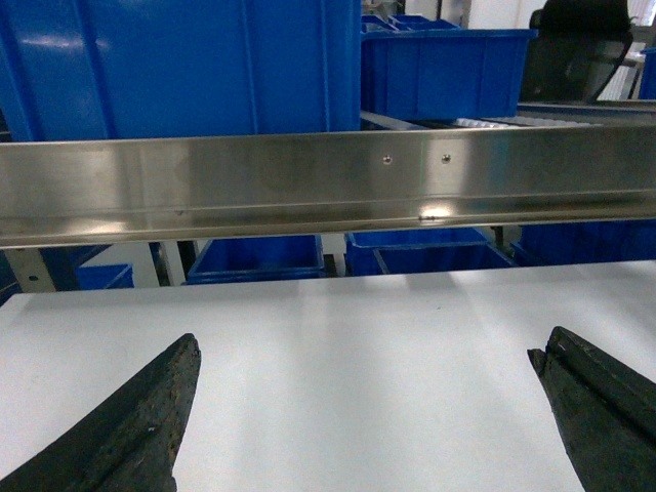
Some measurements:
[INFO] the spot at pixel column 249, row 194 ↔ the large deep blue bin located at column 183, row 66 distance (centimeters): 12
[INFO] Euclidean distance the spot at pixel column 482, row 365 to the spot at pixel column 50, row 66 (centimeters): 47
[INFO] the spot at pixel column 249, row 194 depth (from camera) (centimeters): 40
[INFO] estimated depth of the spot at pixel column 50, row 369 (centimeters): 39
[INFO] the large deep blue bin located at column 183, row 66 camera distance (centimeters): 36
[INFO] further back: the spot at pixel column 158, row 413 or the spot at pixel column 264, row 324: spot at pixel column 264, row 324
